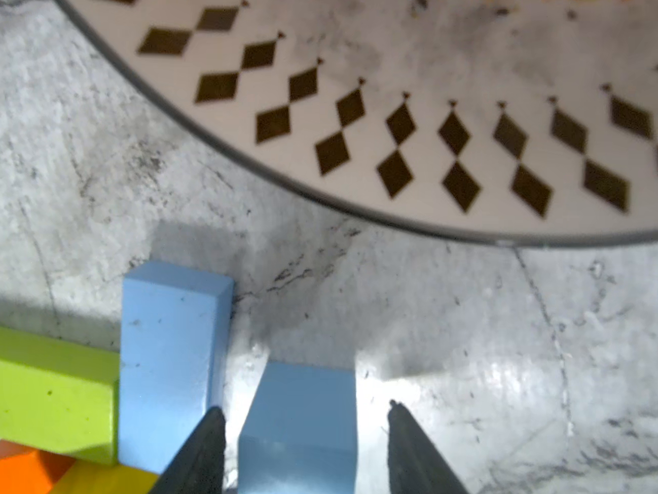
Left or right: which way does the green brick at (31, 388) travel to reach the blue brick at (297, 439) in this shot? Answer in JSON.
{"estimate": "right"}
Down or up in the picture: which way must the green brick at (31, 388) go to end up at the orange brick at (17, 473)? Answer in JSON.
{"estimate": "down"}
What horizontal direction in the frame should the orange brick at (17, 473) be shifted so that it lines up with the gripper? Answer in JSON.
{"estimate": "right"}
